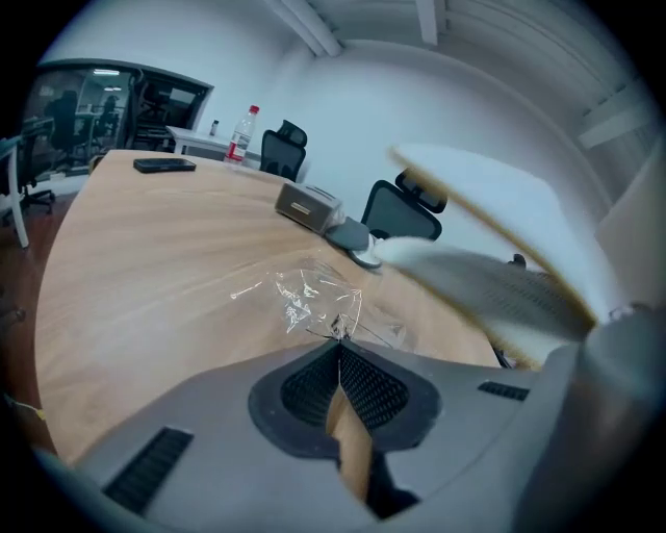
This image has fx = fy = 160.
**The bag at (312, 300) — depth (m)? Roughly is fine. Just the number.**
0.17

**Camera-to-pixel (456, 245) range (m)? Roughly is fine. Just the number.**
1.16

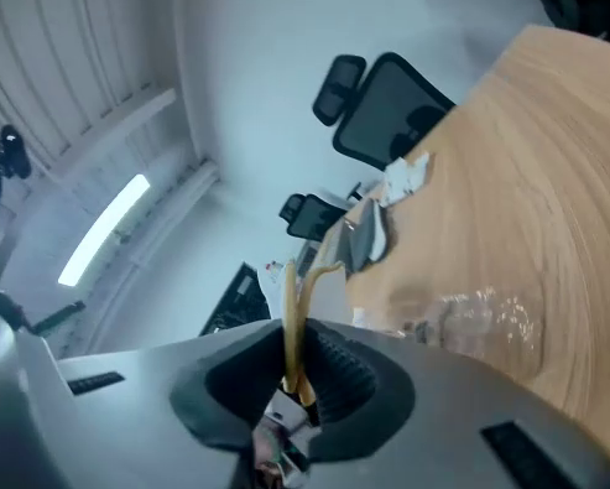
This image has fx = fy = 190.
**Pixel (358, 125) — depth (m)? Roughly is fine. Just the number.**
0.79

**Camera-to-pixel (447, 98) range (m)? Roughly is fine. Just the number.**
0.54

